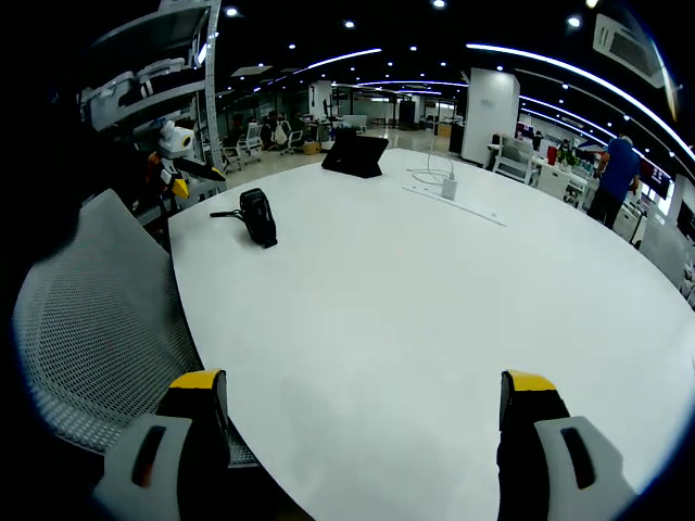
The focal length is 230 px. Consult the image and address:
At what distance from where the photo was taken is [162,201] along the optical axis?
79.2cm

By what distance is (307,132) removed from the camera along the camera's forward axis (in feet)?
14.87

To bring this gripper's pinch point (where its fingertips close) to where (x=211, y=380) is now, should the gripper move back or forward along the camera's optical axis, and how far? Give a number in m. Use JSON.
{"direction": "back", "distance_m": 0.043}

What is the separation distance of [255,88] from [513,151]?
639.4 cm

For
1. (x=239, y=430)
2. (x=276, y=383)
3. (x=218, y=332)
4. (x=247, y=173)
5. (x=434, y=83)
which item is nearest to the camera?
(x=239, y=430)

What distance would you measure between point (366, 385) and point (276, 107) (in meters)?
6.95

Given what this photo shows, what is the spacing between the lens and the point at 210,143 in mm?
867

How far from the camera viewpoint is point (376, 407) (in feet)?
0.58

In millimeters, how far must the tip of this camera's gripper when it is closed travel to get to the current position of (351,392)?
82

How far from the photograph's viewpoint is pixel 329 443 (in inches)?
5.88

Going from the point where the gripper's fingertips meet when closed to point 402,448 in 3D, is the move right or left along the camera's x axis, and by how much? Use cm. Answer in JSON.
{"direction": "right", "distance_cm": 3.4}

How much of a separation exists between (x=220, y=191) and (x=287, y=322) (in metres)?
1.10

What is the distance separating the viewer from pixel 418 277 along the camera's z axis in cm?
31.1

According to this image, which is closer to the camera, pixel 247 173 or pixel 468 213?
pixel 468 213

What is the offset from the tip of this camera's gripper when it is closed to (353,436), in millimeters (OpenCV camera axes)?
(-6, 80, 29)

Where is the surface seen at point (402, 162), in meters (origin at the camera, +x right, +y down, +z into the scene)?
(0.191, -0.434, 0.870)

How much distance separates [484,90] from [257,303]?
6.23m

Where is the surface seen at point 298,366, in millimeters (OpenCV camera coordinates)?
(-57, 98, 208)

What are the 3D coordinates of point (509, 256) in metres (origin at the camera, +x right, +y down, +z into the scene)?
(0.278, -0.019, 0.350)

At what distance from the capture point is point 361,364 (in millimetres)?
211

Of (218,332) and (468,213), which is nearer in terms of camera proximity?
(218,332)

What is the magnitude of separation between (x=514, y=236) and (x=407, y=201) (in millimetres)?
262

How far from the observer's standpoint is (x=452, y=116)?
468.3 cm

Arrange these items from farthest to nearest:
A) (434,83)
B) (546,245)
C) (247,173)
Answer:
(434,83) → (247,173) → (546,245)

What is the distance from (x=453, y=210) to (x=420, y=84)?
681.8cm

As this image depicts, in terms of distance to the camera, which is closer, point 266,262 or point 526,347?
point 526,347

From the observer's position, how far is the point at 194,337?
226 mm
